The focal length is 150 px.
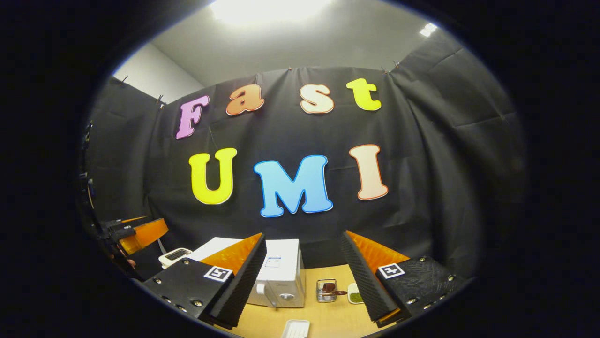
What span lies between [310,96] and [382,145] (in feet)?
1.654

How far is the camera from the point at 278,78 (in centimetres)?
75.6

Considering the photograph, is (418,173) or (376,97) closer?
(418,173)

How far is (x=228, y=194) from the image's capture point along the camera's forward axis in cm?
67.7

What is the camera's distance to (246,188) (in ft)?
2.291

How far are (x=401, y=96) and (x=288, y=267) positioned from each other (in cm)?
118.9

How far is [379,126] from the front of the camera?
72.8 cm

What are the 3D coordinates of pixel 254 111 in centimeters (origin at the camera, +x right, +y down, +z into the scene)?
(-25.1, -37.3, 72.8)

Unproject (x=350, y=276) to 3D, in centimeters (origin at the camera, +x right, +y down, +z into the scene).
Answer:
(22.3, 52.6, 49.0)

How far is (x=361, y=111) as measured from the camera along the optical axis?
0.740m

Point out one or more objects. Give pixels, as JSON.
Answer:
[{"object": "wooden worktop", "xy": [327, 319]}]

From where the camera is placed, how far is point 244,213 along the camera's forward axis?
0.686 metres

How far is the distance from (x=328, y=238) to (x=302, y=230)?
0.142 m

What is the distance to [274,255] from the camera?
45.2 centimetres

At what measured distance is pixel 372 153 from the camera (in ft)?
2.342

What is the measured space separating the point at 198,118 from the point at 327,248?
3.684ft
